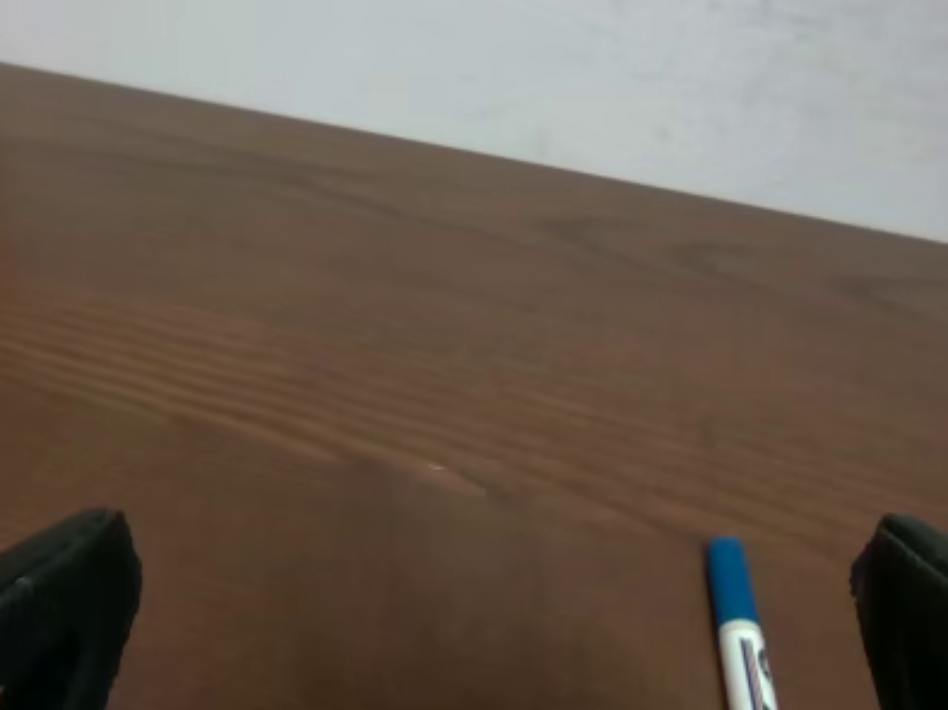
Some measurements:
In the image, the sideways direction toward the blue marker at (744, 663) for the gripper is right.
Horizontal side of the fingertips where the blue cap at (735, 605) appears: right
